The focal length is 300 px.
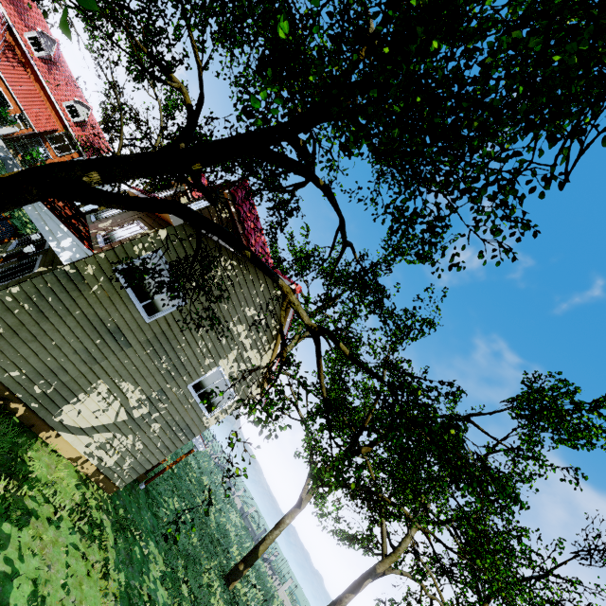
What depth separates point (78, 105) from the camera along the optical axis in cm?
3447

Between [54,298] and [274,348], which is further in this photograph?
[274,348]

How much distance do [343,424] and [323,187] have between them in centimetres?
2393

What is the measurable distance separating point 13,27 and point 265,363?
43.0 metres

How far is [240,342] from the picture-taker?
1195 cm

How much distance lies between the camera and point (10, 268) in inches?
361

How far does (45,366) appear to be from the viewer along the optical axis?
8508 millimetres

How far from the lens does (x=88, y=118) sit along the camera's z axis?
35094 millimetres

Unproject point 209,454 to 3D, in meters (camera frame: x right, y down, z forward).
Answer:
(-14.16, 23.07, 46.00)

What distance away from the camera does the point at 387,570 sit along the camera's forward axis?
2430cm

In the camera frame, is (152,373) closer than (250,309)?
Yes

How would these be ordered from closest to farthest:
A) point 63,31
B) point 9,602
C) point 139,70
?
point 63,31 < point 9,602 < point 139,70

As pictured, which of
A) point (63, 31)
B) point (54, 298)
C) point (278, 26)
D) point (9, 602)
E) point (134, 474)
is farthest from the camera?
point (134, 474)

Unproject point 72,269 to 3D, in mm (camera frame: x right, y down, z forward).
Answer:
(-6141, -895, 8070)

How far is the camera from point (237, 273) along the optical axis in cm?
1083

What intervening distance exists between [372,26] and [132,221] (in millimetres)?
12021

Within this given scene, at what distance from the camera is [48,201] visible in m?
8.08

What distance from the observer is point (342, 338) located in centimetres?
3712

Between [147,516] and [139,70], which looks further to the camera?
[147,516]

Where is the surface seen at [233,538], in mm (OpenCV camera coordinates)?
(-6363, 21513, 27703)

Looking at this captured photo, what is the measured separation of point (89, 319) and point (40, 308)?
3.69 feet

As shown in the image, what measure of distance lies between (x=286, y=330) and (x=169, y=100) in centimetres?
2511

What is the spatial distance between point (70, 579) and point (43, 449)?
3553mm
